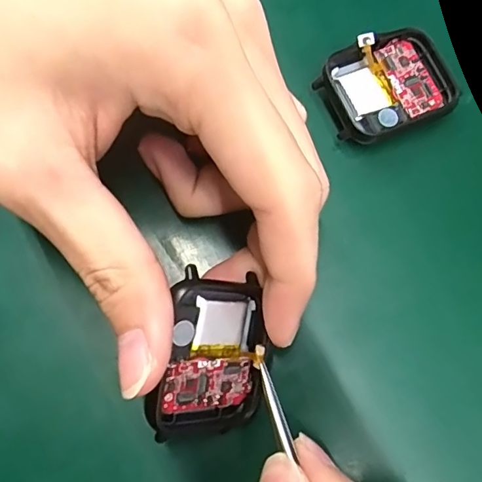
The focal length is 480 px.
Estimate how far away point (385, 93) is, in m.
0.170
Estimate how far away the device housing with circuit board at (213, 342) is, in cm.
14.1
